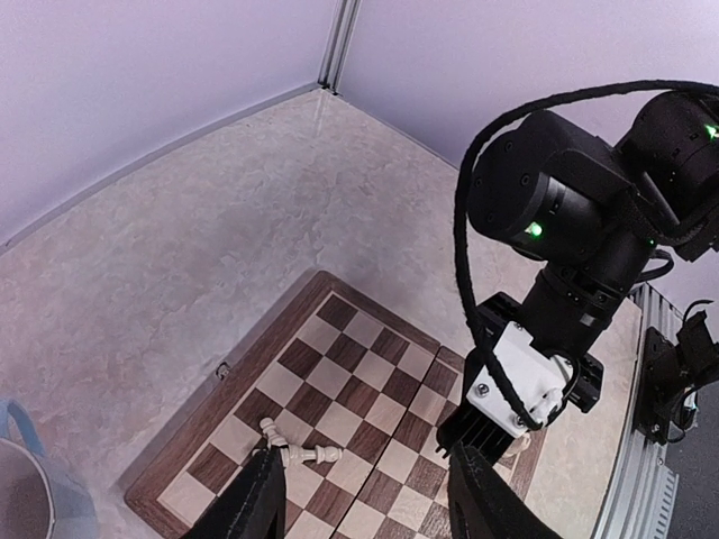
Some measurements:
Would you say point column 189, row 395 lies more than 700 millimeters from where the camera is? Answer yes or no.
No.
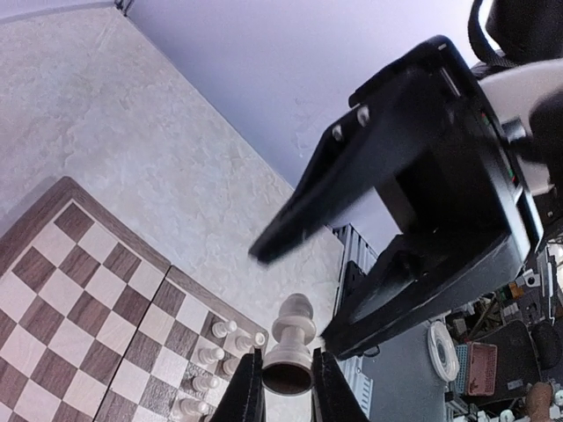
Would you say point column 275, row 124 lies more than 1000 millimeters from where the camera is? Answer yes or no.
No.
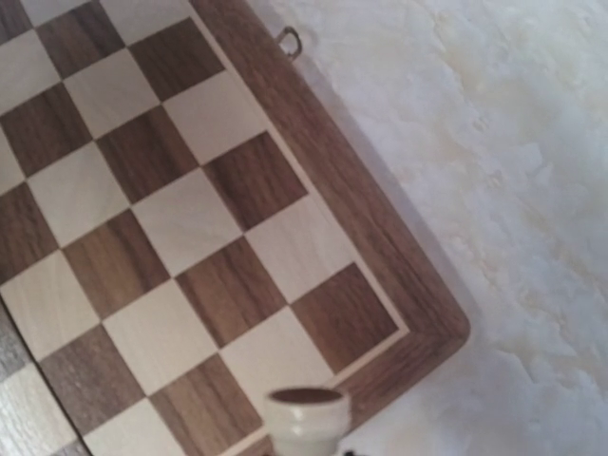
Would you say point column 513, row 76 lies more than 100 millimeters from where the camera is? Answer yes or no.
Yes.
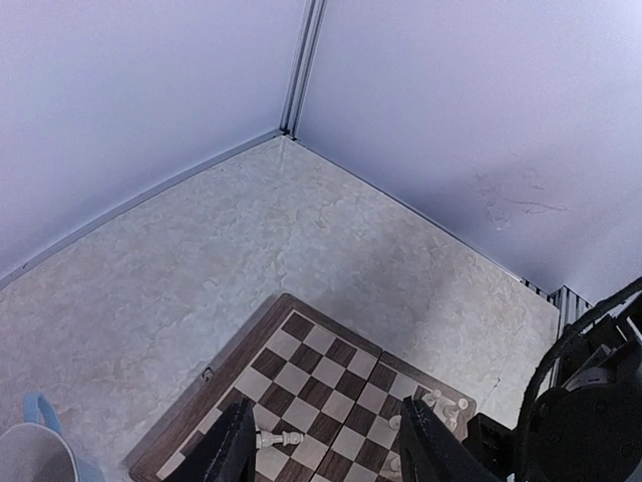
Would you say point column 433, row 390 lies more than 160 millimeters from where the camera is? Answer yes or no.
Yes.
